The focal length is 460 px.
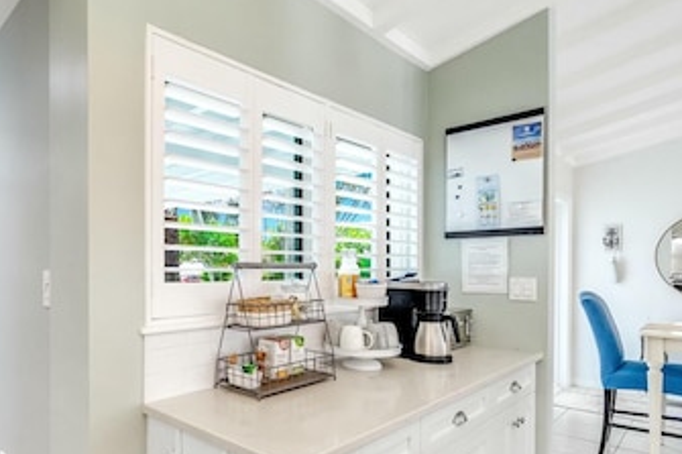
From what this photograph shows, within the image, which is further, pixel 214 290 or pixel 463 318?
pixel 463 318

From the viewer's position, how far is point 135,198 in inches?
49.7

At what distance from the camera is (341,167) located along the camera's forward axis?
220cm

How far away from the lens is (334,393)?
1.53 meters

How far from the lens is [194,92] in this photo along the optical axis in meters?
1.48

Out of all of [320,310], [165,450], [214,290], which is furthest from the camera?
[320,310]

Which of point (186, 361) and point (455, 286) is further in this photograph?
point (455, 286)

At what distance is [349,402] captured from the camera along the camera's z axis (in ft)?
4.74

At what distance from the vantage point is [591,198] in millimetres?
5759

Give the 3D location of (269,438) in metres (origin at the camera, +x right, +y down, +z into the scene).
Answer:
(-0.18, 0.52, 1.08)

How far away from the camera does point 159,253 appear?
1.33 m

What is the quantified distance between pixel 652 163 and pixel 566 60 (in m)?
2.68

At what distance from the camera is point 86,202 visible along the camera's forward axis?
114cm

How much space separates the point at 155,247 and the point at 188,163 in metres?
0.30

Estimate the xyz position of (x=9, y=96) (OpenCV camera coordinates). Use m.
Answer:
(-1.39, -0.55, 1.68)

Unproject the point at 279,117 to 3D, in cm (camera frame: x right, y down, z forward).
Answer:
(-27, -42, 183)

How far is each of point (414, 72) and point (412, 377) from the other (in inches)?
68.5

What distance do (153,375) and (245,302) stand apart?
39cm

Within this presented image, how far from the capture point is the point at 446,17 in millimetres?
2612

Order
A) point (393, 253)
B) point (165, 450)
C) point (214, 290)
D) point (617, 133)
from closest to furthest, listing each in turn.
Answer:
1. point (165, 450)
2. point (214, 290)
3. point (393, 253)
4. point (617, 133)

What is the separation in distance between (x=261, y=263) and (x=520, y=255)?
4.92 ft

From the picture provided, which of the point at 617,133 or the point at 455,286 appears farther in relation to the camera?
the point at 617,133

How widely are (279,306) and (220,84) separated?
791 millimetres
